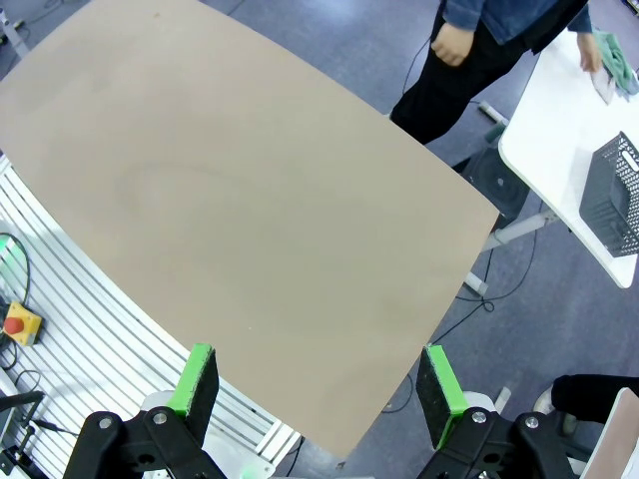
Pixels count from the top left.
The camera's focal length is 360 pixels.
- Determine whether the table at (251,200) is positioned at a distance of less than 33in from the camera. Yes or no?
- Yes.
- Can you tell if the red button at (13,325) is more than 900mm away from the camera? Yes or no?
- No.
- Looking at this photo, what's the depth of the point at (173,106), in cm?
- About 65.6cm.
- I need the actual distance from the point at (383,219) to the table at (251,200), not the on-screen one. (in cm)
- Approximately 24.9cm.
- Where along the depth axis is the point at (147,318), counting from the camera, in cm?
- That's 68.9cm.
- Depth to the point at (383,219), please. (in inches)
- The point at (383,219) sits about 26.5in away.
